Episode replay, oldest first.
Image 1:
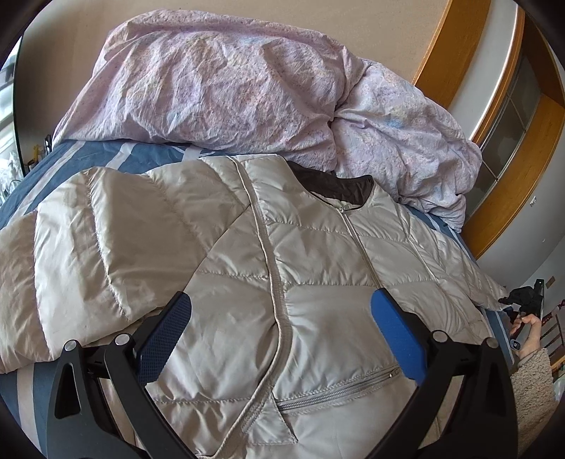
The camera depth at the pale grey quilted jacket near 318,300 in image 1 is 179 mm.
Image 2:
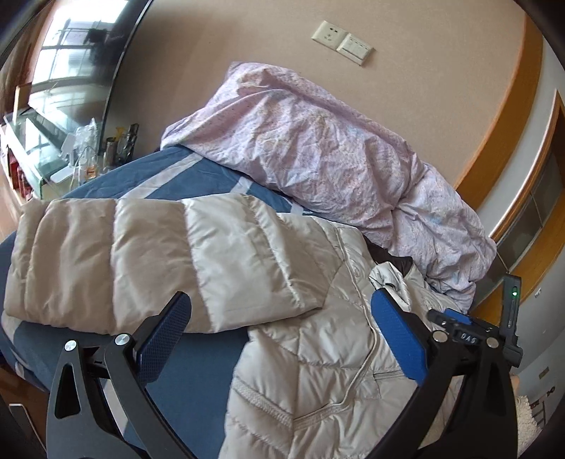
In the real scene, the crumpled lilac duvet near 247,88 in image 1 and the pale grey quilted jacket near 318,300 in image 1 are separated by 336 mm, point to point.
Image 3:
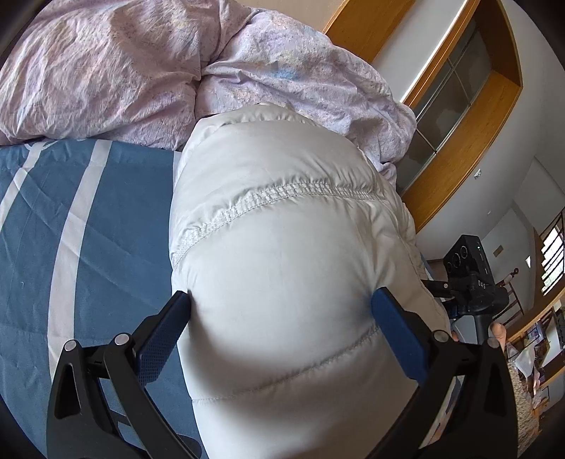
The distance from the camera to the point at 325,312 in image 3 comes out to 97 mm.
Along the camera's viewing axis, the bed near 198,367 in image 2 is 141 mm out.
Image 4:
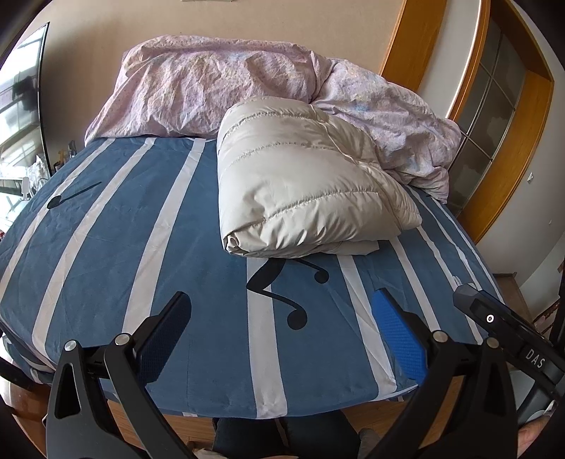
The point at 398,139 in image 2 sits 497 mm from the camera.
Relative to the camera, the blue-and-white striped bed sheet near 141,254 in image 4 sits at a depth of 221 mm.
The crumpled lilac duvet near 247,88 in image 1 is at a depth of 307 mm.
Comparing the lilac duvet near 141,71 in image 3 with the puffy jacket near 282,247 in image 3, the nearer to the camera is the puffy jacket.
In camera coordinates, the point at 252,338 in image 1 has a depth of 140 mm.
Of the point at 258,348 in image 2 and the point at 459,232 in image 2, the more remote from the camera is the point at 459,232 in image 2.
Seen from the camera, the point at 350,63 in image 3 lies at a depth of 322 mm.
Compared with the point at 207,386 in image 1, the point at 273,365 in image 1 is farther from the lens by 20 mm.
